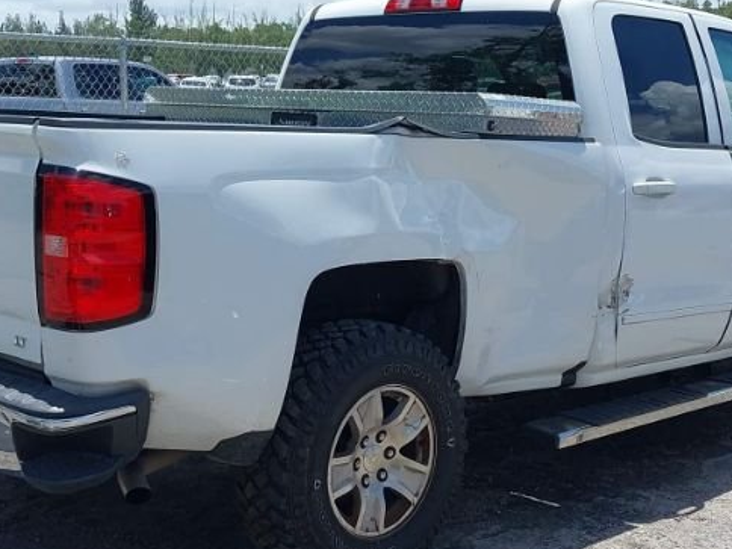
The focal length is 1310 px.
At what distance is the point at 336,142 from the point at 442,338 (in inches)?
37.8

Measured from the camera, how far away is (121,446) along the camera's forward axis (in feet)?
12.2

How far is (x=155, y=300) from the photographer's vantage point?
368 cm

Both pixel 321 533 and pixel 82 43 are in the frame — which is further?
pixel 82 43

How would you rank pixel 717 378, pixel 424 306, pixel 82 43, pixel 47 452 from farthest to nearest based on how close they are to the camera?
pixel 82 43
pixel 717 378
pixel 424 306
pixel 47 452

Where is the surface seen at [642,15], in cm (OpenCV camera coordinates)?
(116, -108, 558)

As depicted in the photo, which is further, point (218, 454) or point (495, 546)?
point (495, 546)

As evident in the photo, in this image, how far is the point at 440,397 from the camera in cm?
454

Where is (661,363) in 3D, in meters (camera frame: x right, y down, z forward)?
(1.27, 0.39, 5.66)

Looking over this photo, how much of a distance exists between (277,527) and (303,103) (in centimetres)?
210

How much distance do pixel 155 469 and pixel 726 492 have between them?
281 centimetres

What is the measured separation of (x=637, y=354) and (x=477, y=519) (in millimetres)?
962

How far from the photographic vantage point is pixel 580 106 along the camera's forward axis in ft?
16.8

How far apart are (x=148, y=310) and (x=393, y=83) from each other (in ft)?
7.81

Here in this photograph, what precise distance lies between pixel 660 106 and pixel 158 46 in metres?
5.05

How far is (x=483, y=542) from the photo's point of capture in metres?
4.99

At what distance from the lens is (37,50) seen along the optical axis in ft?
50.5

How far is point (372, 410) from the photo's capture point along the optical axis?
4.37 meters

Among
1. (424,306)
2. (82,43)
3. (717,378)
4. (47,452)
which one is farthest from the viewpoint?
(82,43)

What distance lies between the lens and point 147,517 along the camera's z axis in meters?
5.16

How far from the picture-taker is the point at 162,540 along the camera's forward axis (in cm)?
492

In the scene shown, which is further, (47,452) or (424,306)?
(424,306)

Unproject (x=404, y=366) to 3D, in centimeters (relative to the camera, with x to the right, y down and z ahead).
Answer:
(13, 31, 437)
